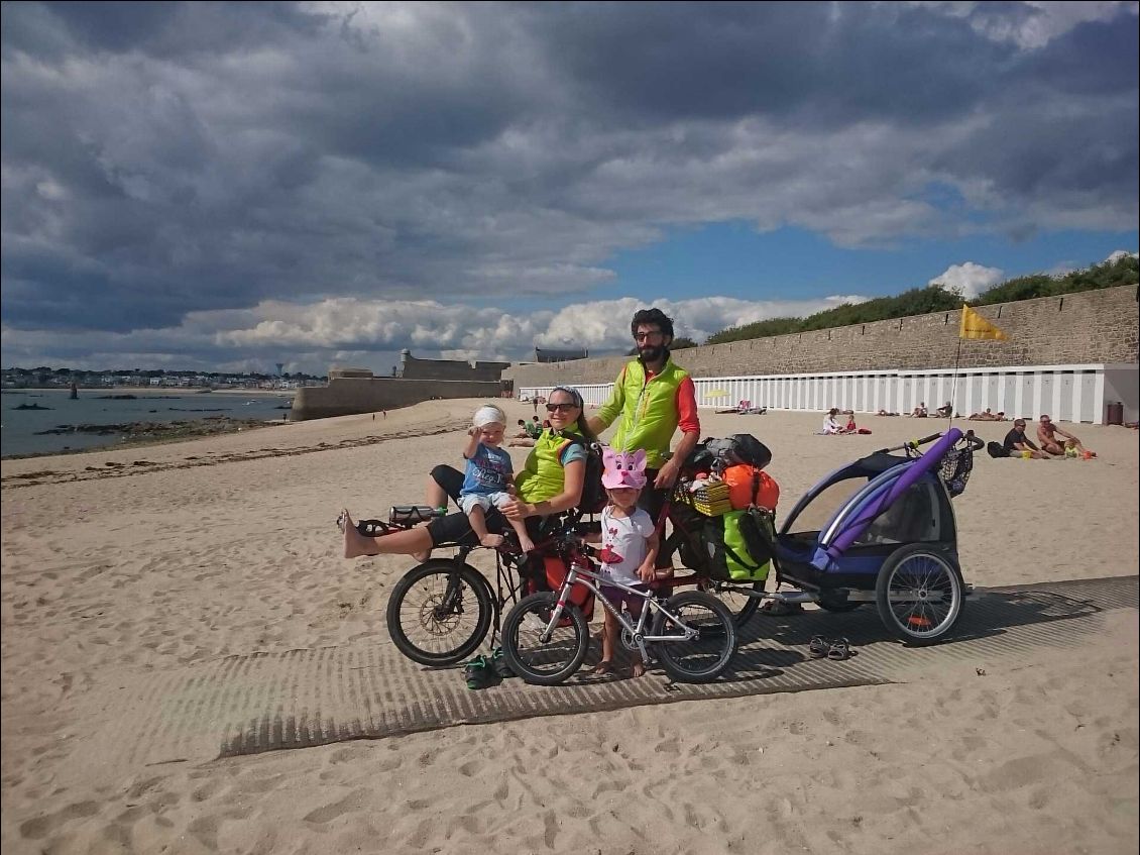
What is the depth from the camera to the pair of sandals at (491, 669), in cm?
441.8
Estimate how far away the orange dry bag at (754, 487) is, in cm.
468.8
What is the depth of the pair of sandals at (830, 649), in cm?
469.1
